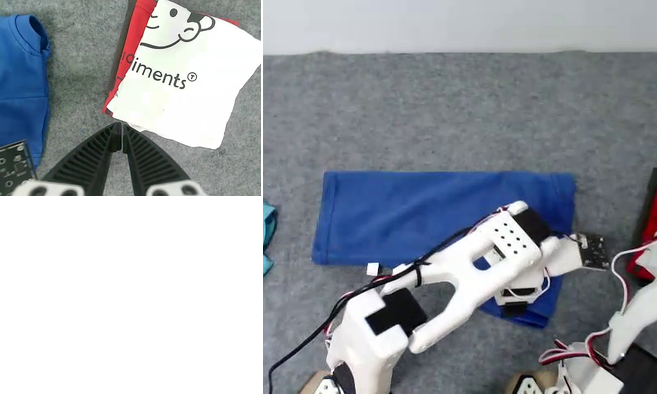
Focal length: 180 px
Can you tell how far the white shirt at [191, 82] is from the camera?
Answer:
approx. 237 mm
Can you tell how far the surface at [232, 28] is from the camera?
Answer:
approx. 225 mm
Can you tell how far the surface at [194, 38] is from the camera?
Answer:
approx. 232 mm
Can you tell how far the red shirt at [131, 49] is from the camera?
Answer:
approx. 248 mm
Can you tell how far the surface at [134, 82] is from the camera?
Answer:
approx. 235 mm
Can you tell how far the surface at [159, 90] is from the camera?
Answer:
approx. 236 mm
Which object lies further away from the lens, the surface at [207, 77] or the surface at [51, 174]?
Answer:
the surface at [207, 77]
